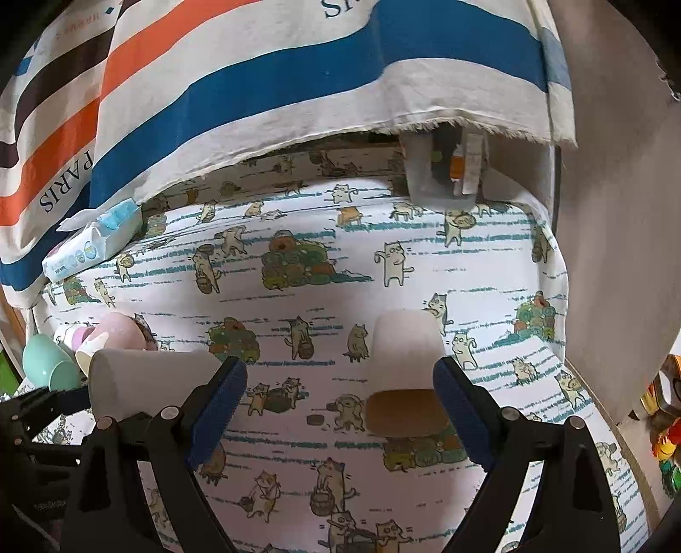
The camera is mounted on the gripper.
Q: Compared to the striped cloth at pixel (256,85), how much farther from the lens is the point at (192,345), in meters? Just the number.
A: 0.111
Q: Compared to the point at (405,467), how much farther from the lens is the point at (353,73), in meters? Just the number.
A: 0.026
Q: Compared to the beige paper cup at pixel (404,374), how much farther from the lens is the point at (333,249), in meters? Just the number.
A: 0.075
Q: Compared to the point at (393,330), how much farther from the lens is the point at (120,297), in meters? Just the number.
A: 0.037
Q: What distance is the point at (301,362) from the camera at, in meters? Just the number.
A: 0.283
Q: How far from the beige paper cup at pixel (404,374) is the point at (120,297), in meters? Just the number.
A: 0.361
Q: Estimate, in the real 3D scene, the distance from the striped cloth at pixel (256,85) to the point at (353,73). Use meters. Just the number.
A: 0.097
